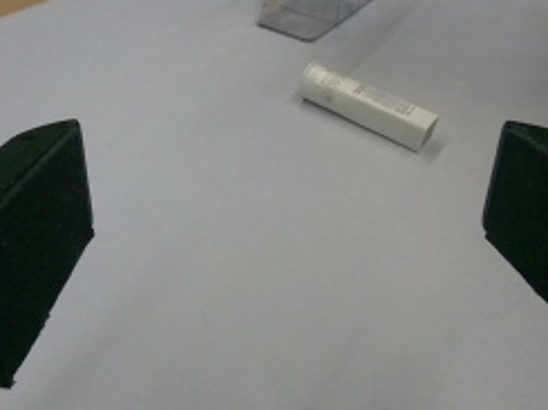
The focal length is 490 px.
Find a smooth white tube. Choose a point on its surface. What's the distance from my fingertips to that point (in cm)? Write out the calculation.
Where the fingertips would meet: at (296, 177), depth ≈ 11.2 cm
Smooth white tube: at (383, 113), depth ≈ 30.0 cm
Ahead = object depth - fingertip depth = 30.0 - 11.2 = 18.8 cm
Right of the fingertips ≈ 7.1 cm
Down from the fingertips ≈ -3.6 cm
Distance = √(ahead² + right² + down²) = √(18.8² + 7.1² + (-3.6)²) = 20.4 cm
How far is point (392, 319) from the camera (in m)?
0.212
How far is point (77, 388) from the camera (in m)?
0.187
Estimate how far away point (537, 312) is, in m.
0.215
